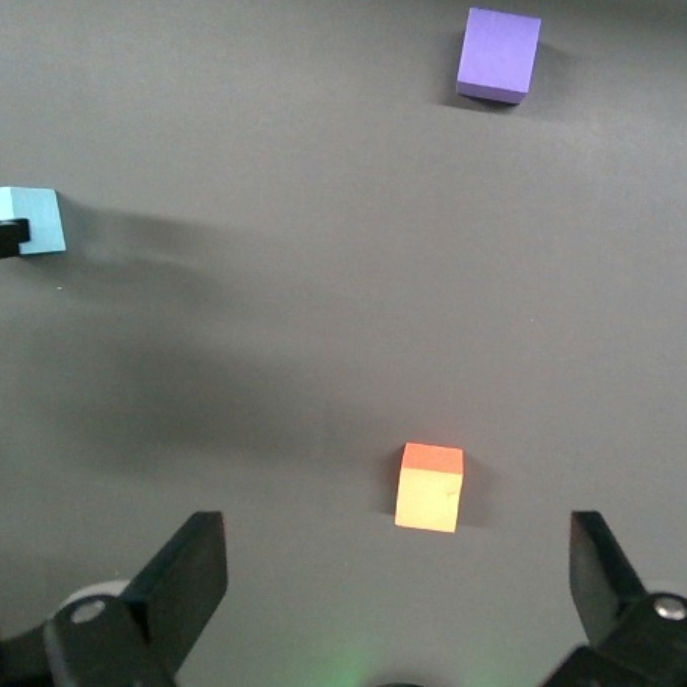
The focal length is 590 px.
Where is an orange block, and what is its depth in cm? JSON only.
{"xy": [430, 488], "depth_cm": 57.5}
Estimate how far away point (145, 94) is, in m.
0.571
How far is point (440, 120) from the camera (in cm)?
56.4
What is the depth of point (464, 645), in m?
0.675
